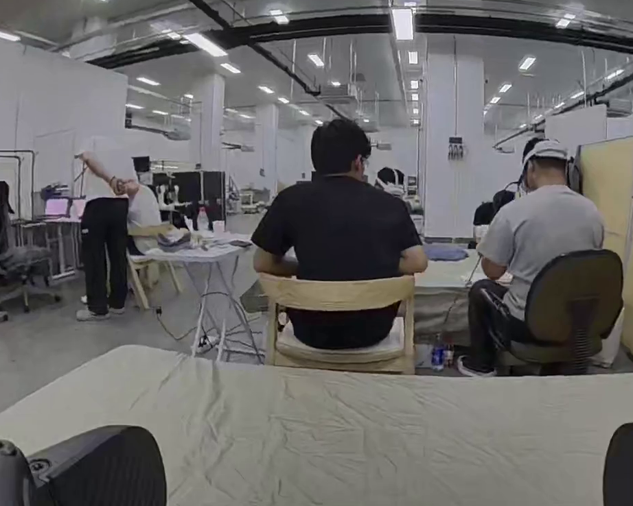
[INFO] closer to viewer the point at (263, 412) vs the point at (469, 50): The point at (263, 412).
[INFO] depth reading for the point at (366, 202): 4.1 feet.
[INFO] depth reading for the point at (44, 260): 10.8 feet.
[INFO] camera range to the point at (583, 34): 15.1 feet.
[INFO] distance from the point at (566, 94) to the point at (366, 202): 25.6 feet.
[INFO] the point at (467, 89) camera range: 19.1 feet.
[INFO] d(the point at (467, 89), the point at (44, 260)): 21.1 feet.
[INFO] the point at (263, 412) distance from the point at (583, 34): 22.9 feet.
